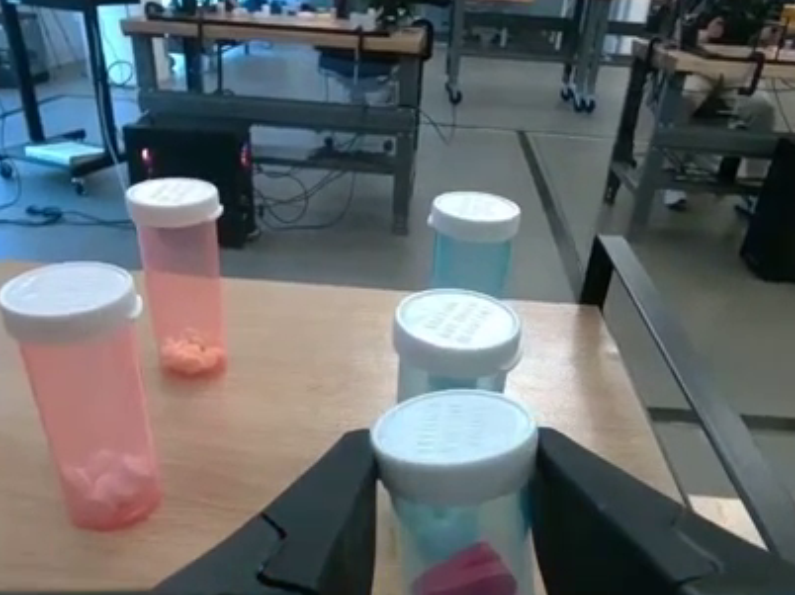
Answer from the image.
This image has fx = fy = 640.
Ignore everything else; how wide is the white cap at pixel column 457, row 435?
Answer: 2.5 cm.
